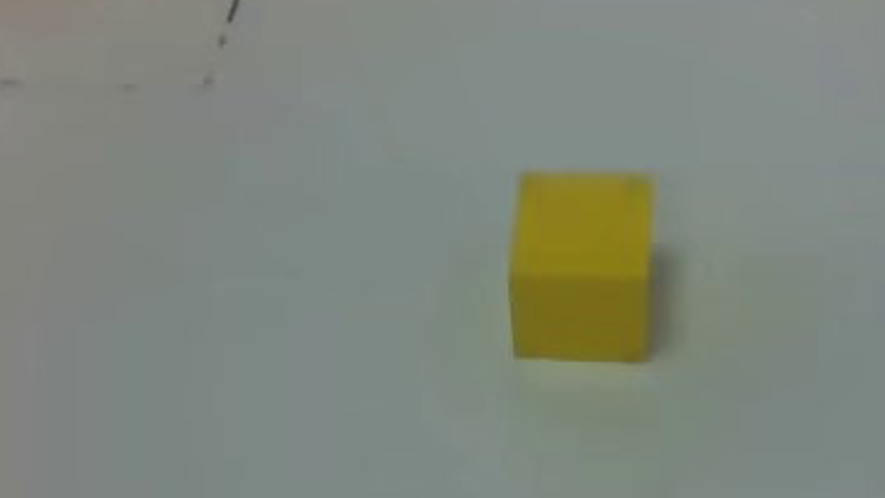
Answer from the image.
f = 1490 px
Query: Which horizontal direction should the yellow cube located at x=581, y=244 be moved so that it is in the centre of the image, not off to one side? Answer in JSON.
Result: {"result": "left"}
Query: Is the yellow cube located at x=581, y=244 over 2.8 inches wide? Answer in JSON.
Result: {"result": false}
